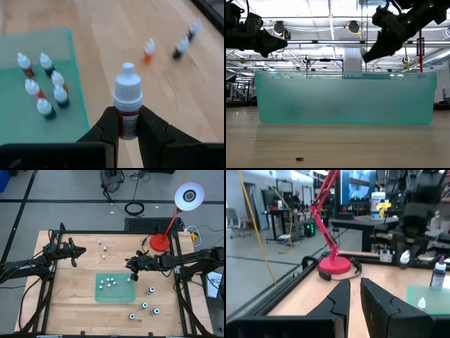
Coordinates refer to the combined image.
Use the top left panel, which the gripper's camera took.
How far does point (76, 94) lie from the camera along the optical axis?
269mm

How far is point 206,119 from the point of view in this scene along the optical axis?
0.253 meters

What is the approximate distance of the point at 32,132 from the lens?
8.99 inches

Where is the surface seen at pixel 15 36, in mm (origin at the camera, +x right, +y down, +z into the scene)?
(-155, -76, 249)

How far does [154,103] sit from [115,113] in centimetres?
19.1

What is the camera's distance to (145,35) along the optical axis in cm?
35.9

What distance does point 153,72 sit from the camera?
30.3 centimetres

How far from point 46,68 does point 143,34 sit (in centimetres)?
22.6

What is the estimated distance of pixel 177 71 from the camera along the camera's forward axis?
0.306 m

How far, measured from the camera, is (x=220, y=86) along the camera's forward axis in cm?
29.1

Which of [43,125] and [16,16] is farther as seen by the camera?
[16,16]

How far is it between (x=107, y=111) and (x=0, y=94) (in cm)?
25.2

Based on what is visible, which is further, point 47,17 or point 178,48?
point 47,17

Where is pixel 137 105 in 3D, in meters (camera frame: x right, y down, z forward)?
(0.015, 0.012, 0.090)

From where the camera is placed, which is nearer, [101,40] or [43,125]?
[43,125]

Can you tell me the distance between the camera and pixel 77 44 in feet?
1.094

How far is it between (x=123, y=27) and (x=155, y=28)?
7.7 cm
